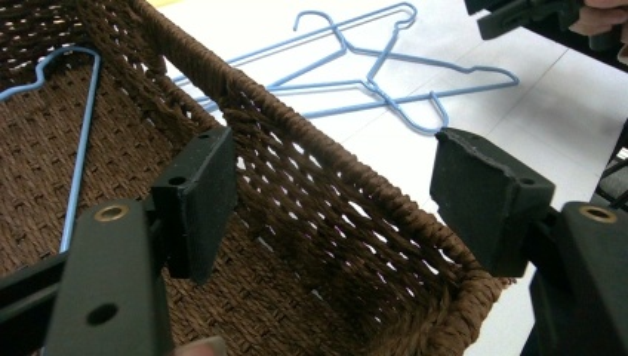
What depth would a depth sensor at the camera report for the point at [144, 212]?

I'd say 73 millimetres.

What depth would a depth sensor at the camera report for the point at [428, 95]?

I'd say 361 millimetres.

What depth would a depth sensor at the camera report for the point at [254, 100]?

I'd say 157 millimetres.

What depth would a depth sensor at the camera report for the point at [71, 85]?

I'd say 292 millimetres.

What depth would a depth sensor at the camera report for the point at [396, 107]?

I'd say 339 millimetres.

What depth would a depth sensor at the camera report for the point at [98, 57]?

I'd say 305 millimetres.

